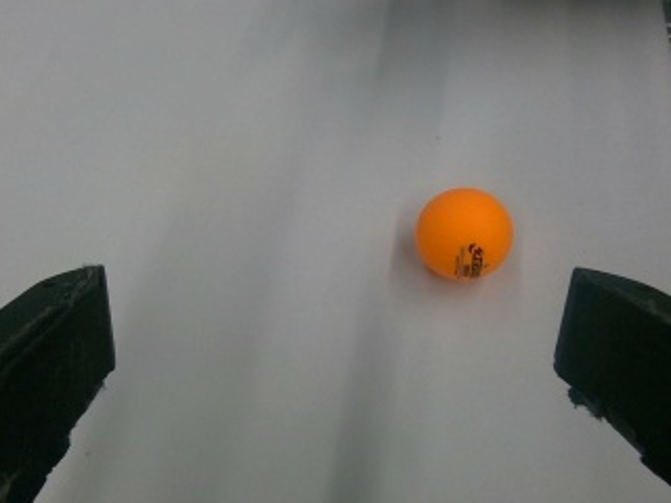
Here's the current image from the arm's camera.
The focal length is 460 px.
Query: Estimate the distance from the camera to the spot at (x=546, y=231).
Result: 22.4 centimetres.
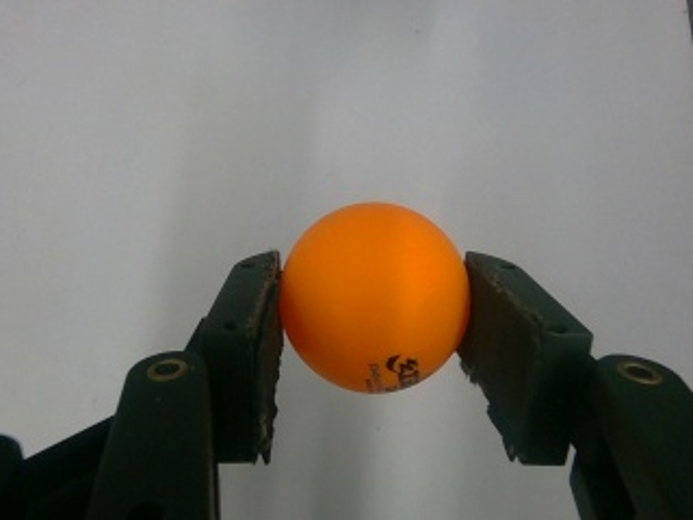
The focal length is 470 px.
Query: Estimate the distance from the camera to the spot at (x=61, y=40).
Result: 26.7 centimetres.
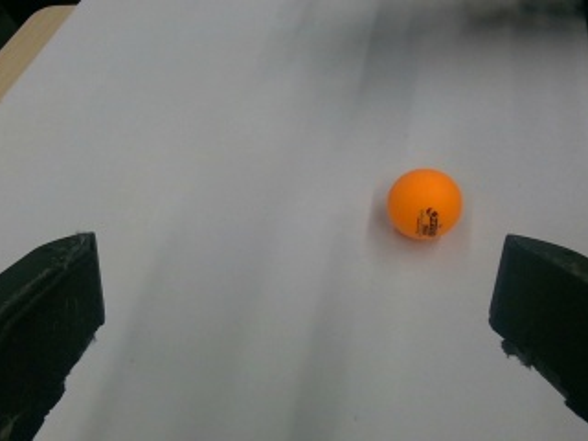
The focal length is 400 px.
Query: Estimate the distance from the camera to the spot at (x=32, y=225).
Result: 28.3 centimetres.
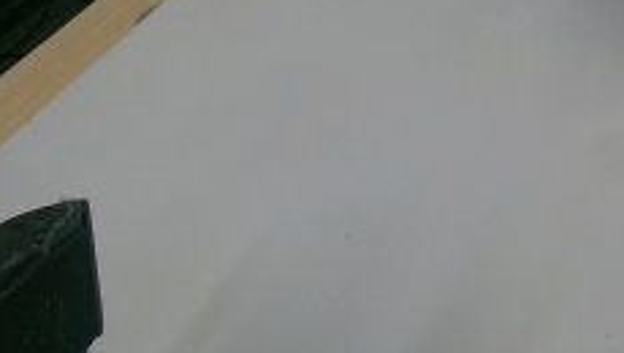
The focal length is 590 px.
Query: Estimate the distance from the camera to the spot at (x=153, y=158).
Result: 36.1 centimetres.
